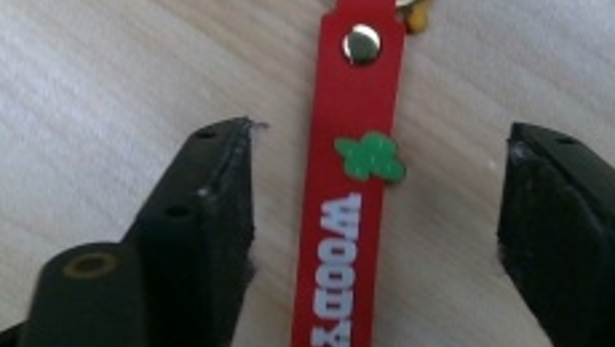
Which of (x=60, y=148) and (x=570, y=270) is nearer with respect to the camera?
(x=570, y=270)

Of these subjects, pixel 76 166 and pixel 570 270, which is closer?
pixel 570 270

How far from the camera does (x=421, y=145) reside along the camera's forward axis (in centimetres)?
12.3

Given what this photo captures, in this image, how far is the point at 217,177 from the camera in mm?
81

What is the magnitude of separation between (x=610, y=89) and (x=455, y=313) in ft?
0.194

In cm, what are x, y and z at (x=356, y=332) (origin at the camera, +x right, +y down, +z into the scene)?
(1.0, 3.3, 12.1)

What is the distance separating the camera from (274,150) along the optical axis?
0.122 m

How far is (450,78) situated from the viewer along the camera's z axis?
0.120 metres

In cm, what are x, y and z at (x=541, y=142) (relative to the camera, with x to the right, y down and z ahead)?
(3.7, -0.5, 8.9)

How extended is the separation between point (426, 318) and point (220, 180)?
0.069 metres

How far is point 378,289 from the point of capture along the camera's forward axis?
12.8 cm

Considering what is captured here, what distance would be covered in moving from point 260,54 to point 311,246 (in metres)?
0.041

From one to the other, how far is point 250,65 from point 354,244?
0.139ft

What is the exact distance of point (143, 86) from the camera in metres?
0.120

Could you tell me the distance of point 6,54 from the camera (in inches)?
4.67

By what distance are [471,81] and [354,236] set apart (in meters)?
0.041

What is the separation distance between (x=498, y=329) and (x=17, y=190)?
10.8 centimetres

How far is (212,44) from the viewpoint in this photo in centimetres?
11.8

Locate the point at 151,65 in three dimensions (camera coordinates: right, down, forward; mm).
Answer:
(-32, -22, 119)

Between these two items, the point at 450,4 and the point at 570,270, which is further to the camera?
the point at 450,4

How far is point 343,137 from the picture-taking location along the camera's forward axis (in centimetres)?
11.6
